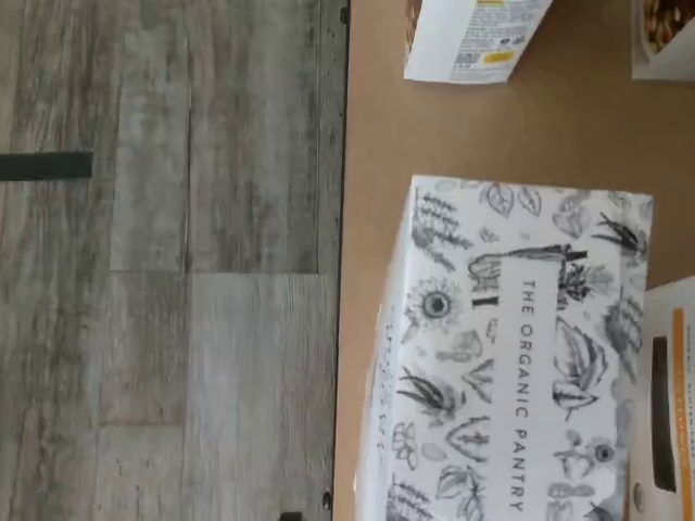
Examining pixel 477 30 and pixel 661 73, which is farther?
pixel 661 73

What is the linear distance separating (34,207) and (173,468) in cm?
19.3

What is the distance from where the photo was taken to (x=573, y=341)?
0.537 feet

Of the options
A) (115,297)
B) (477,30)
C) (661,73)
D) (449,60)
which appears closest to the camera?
(477,30)

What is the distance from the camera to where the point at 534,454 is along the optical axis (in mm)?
158

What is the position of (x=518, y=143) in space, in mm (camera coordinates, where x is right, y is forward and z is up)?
(90, 364, 71)

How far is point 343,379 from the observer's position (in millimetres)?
349

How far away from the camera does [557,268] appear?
0.168 meters

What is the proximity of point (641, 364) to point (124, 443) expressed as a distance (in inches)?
12.01

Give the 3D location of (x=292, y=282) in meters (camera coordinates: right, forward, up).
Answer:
(-0.042, 0.429, -0.007)

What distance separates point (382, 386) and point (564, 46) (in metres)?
0.263

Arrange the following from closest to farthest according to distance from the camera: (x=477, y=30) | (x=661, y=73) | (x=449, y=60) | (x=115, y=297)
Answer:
(x=477, y=30) → (x=449, y=60) → (x=661, y=73) → (x=115, y=297)

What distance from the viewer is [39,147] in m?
0.439

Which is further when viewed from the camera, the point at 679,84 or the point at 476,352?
the point at 679,84

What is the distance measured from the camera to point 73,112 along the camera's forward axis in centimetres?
44.3

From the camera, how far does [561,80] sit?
0.369 m

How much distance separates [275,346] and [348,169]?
130 millimetres

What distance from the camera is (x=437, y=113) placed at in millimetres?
367

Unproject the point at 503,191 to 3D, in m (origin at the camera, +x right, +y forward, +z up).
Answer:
(0.039, 0.173, 0.021)

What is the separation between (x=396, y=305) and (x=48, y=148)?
1.137ft

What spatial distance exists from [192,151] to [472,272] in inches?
12.41

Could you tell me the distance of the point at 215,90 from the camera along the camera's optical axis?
1.463 ft

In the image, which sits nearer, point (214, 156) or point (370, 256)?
point (370, 256)
